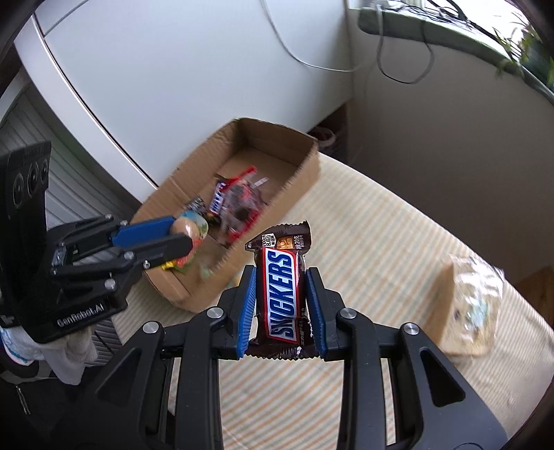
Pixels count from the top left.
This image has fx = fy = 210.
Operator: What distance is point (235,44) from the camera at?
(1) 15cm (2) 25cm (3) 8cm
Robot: (2) 25cm
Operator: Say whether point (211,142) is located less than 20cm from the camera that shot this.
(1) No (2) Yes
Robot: (1) No
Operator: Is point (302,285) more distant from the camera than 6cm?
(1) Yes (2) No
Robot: (1) Yes
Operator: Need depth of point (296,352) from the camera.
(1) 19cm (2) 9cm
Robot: (2) 9cm
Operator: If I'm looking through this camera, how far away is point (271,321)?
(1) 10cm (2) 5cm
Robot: (1) 10cm
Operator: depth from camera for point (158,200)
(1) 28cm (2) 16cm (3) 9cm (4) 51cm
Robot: (1) 28cm
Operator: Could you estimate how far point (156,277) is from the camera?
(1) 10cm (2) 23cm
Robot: (2) 23cm
